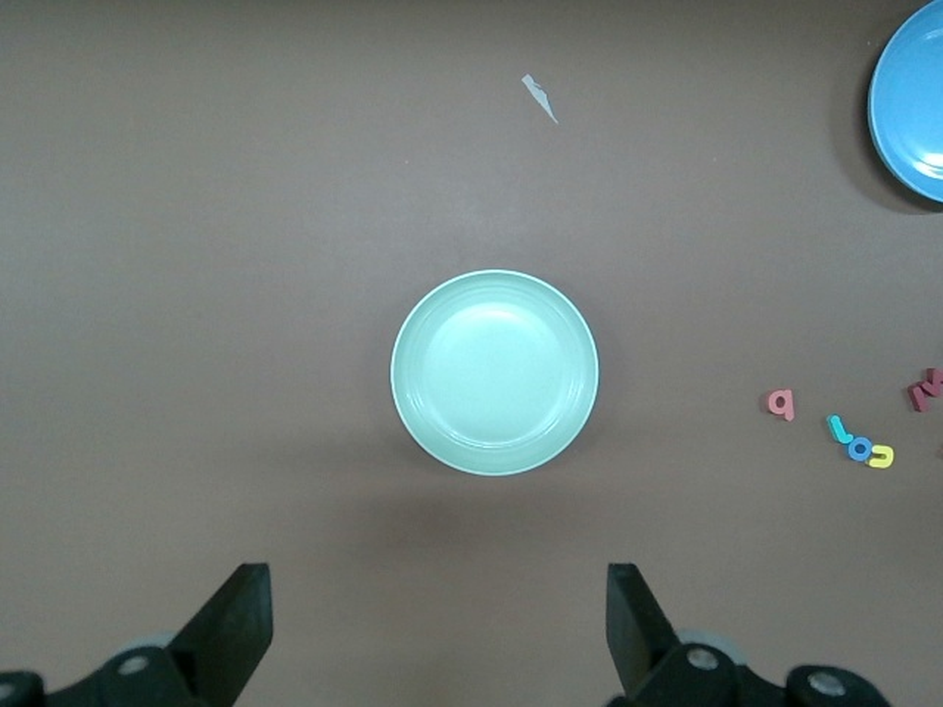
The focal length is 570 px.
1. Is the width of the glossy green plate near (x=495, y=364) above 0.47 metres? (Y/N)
N
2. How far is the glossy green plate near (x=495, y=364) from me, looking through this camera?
56.2 centimetres
